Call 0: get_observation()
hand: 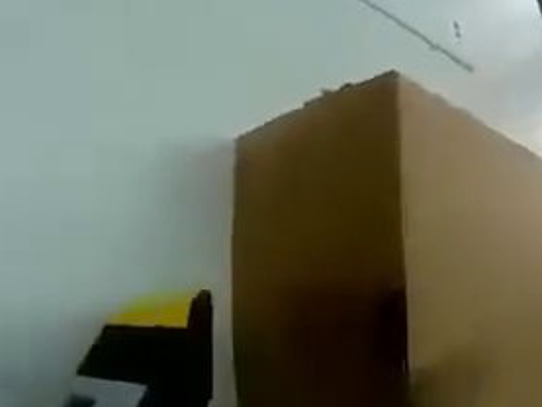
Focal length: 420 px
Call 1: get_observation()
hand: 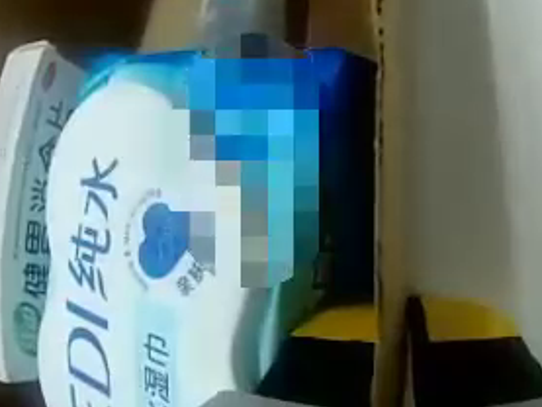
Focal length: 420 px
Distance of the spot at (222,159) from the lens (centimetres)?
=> 9.1 cm
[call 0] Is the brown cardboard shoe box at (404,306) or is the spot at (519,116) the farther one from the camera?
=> The spot at (519,116)
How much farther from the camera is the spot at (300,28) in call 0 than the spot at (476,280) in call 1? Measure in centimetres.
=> 11.5 cm
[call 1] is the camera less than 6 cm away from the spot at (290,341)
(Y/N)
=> N
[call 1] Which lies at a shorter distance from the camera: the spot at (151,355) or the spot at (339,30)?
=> The spot at (151,355)
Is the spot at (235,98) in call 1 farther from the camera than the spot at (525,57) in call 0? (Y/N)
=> N
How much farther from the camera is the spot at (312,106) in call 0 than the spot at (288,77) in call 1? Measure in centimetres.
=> 4.8 cm
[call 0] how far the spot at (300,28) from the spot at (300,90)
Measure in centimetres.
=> 4.2 cm
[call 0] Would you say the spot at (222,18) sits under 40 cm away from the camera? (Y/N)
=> Y
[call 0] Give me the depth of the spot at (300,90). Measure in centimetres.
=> 22.5 cm
